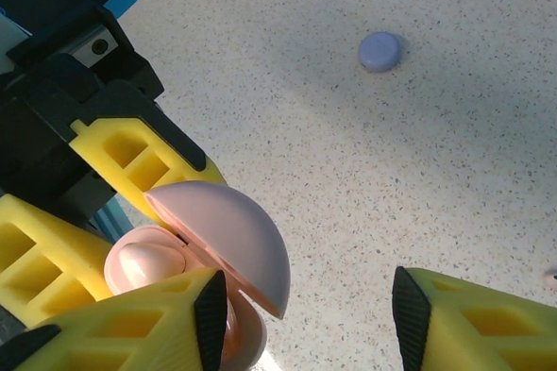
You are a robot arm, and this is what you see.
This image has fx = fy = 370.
Looking at the image, is the earbud located at (x=554, y=278) situated on the gripper's left or right? Reply in plain English.
The earbud located at (x=554, y=278) is positioned to the gripper's right.
Estimate how much forward motion is left before the fingertips draw level with the earbud located at (x=554, y=278). Reply in plain English.
The forward distance from the fingertips along the approach axis to the earbud located at (x=554, y=278) is 16.1 centimeters.
